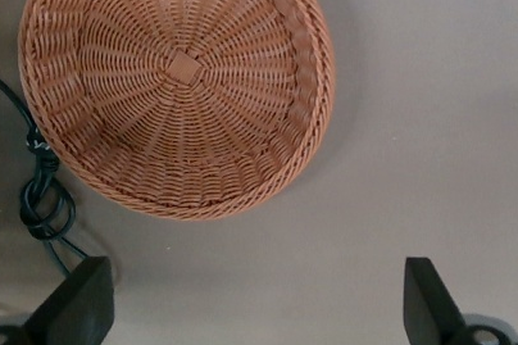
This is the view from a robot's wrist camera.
Question: right of the claw: the basket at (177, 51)? Yes or no?
Answer: No

Question: wrist cam says up or down from the gripper axis for the basket?
Answer: Up

Question: Given the gripper's current pointing direction, how far ahead of the fingertips is the basket?
Answer: About 33.1 cm

